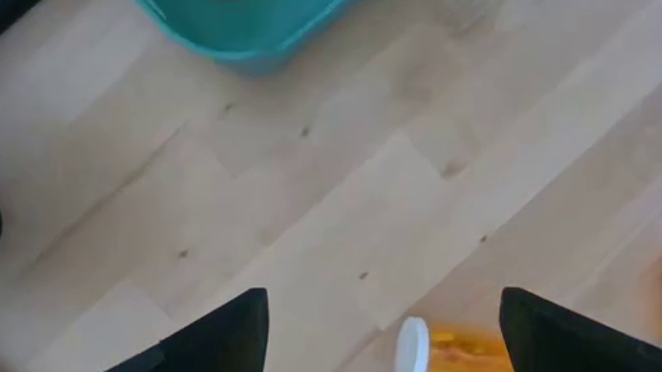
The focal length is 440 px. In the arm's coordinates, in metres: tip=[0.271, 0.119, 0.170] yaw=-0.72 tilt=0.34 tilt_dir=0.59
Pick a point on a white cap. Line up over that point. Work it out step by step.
White cap: pixel (412, 344)
Where the gripper would land: (340, 257)
Error right in the image ≈ 0.041 m
Error up in the image ≈ -0.050 m
Image right, in the arm's axes = (cos(yaw), sin(yaw)) = (cos(-0.72), sin(-0.72)) = (0.752, -0.659)
Image up, in the arm's axes = (-sin(yaw), cos(yaw)) = (0.659, 0.752)
Move = error right × image right + error up × image up = 0.041 × (0.752, -0.659) + (-0.050) × (0.659, 0.752) = (-0.002, -0.065) m
Goal = tip + move = (0.271, 0.119) + (-0.002, -0.065) = (0.269, 0.054) m
Distance to move = √((-0.002)² + (-0.065)²) = 0.065 m
Lined up to begin with (within 0.02 m)? 0.065 ≥ 0.02, so no
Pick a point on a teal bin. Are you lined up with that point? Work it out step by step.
Teal bin: pixel (247, 28)
Where the gripper would land: (340, 257)
Error right in the image ≈ -0.060 m
Error up in the image ≈ 0.144 m
Image right, in the arm's axes = (cos(yaw), sin(yaw)) = (cos(-0.72), sin(-0.72)) = (0.752, -0.659)
Image up, in the arm's axes = (-sin(yaw), cos(yaw)) = (0.659, 0.752)
Move = error right × image right + error up × image up = -0.060 × (0.752, -0.659) + 0.144 × (0.659, 0.752) = (0.050, 0.148) m
Goal = tip + move = (0.271, 0.119) + (0.050, 0.148) = (0.321, 0.267) m
Distance to move = √(0.050² + 0.148²) = 0.156 m
Lined up (within 0.02 m)? 0.156 ≥ 0.02, so no
